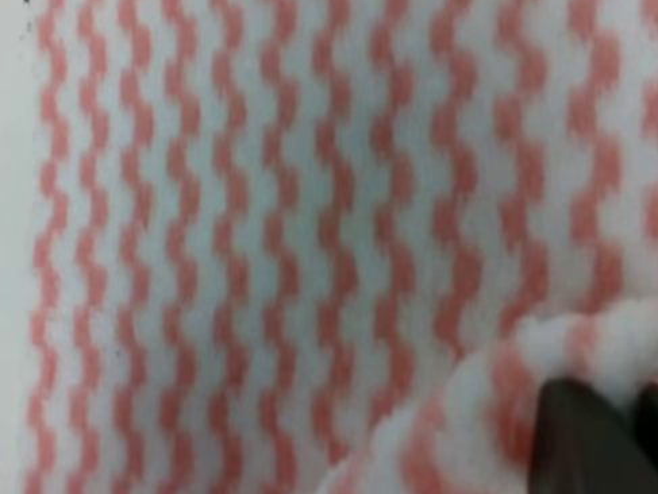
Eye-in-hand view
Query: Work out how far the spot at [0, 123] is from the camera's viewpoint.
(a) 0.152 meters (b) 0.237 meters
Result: b
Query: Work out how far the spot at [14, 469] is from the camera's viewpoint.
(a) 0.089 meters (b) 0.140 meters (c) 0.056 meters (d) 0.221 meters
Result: d
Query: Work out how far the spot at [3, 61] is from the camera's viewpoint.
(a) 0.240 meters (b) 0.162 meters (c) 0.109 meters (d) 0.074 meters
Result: a
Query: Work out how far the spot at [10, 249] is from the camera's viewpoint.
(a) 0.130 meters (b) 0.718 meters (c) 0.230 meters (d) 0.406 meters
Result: c
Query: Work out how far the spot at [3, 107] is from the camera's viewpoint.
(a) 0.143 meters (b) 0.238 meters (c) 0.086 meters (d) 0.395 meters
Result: b
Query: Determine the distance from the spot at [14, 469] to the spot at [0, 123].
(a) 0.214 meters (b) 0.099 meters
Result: b
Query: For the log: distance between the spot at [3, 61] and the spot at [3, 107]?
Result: 0.014 meters
